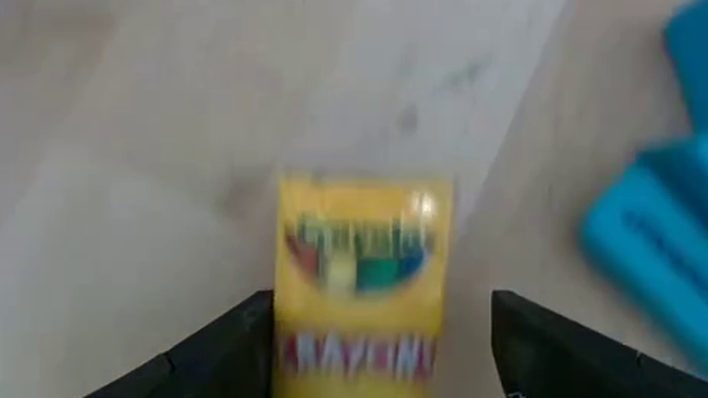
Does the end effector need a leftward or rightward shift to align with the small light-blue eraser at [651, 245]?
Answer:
Right
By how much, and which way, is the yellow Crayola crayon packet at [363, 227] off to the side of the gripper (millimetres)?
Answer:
Left: 5 millimetres
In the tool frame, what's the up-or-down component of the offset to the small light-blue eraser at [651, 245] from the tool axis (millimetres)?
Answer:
Up: 14 millimetres
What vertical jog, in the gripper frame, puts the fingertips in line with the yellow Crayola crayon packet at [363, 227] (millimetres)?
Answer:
Up: 24 millimetres
